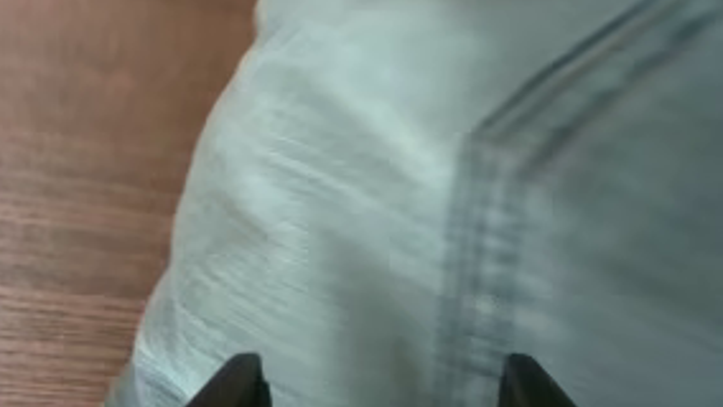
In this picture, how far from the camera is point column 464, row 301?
About 19.8 cm
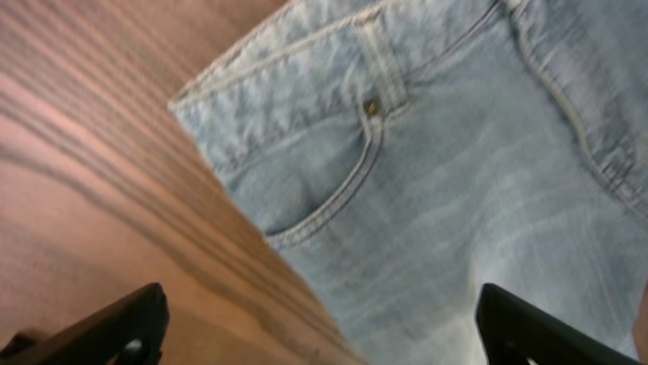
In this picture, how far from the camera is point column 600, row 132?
About 21.2 cm
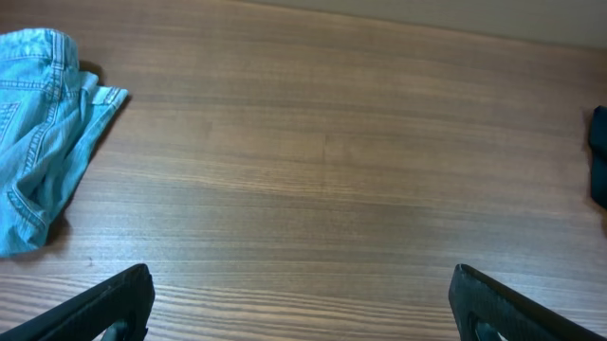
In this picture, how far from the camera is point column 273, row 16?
About 55.5 cm
